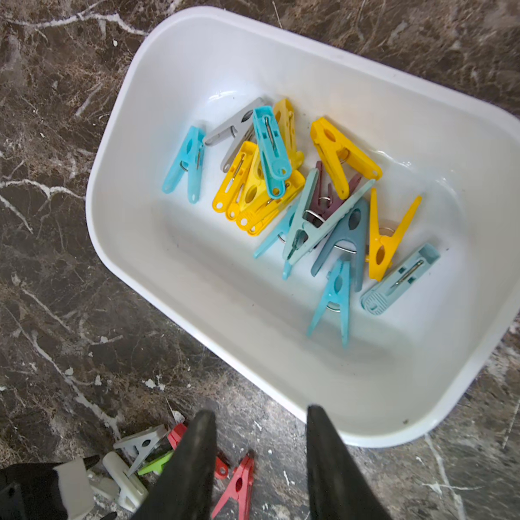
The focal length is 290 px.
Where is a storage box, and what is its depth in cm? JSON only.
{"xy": [133, 148], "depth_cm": 21.2}
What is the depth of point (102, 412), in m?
0.28
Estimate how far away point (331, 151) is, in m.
0.19
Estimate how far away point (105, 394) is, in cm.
28.4
